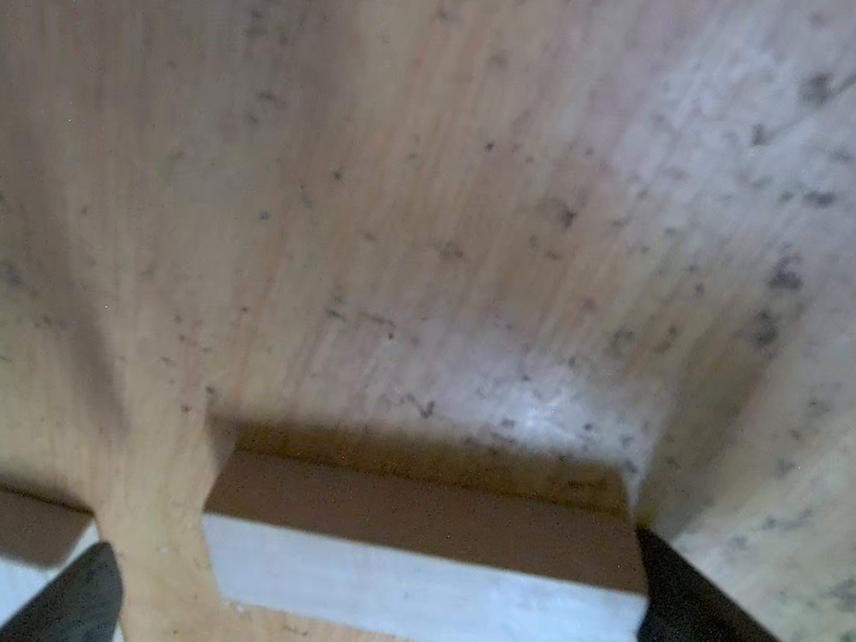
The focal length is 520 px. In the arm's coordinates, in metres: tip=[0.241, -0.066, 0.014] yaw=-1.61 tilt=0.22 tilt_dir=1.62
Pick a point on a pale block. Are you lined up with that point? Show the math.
Pale block: at (500, 577)
Where the gripper would land: (361, 569)
Gap right in the image ~ 0.023 m
Gap up in the image ~ 0.012 m
Image right, in the arm's axes = (cos(yaw), sin(yaw)) = (cos(-1.61), sin(-1.61)) = (-0.039, -0.999)
Image up, in the arm's axes = (-sin(yaw), cos(yaw)) = (0.999, -0.039)
Move = gap right * image right + gap up * image up = 0.023 * (-0.039, -0.999) + 0.012 * (0.999, -0.039) = (0.011, -0.023) m
Goal = tip + move = (0.241, -0.066) + (0.011, -0.023) = (0.252, -0.089) m
Distance to move = sqrt(0.011**2 + (-0.023)**2) = 0.025 m
Lined up (within 0.02 m)? 0.025 >= 0.02, so no
